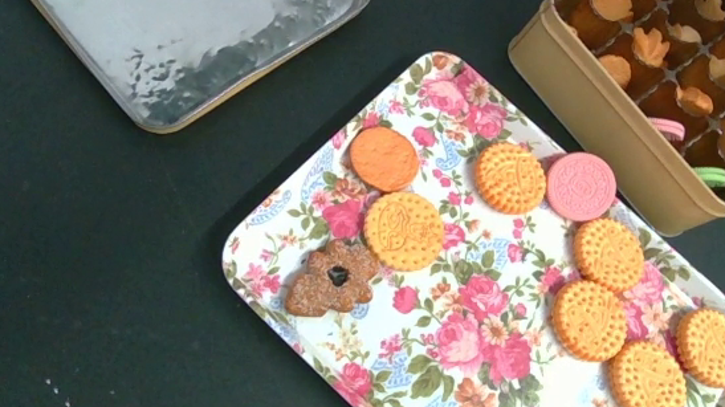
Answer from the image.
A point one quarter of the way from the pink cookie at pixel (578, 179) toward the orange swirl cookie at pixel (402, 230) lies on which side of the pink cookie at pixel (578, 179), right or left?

Left

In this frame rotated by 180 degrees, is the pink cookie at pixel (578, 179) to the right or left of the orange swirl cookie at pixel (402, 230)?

Left

